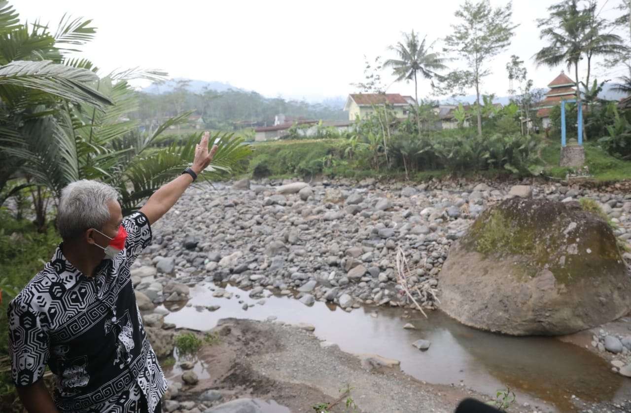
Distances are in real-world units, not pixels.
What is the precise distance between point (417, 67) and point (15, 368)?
2693 centimetres

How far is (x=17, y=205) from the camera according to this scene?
4.92 metres

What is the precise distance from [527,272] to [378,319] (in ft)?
7.08

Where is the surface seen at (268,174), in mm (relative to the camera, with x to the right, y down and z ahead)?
(-2764, -1901, 25453)

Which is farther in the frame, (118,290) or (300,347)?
(300,347)

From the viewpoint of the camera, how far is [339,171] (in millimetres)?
22219

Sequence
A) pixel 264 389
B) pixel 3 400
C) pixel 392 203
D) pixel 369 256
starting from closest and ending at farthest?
pixel 3 400, pixel 264 389, pixel 369 256, pixel 392 203

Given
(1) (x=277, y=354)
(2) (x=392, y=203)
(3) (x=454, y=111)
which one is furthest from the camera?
(3) (x=454, y=111)

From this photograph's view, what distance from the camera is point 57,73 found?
2533 mm

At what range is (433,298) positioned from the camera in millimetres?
6633

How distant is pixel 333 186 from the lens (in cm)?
2091

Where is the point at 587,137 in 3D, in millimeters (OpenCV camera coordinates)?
(11852, -2987, 18703)

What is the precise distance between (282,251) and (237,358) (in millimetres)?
4350

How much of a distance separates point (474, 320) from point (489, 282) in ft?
1.86

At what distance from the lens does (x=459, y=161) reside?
57.1ft

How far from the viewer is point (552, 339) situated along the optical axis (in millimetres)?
5324

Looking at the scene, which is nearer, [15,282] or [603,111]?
[15,282]

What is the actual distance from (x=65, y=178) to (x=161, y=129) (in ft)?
3.13

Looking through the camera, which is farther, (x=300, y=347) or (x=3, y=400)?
(x=300, y=347)

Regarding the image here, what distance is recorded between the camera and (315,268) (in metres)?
8.34

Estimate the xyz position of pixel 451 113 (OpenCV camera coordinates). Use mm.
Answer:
(8955, -6089, 28188)

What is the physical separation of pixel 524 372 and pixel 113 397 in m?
4.44

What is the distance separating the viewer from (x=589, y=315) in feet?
17.4
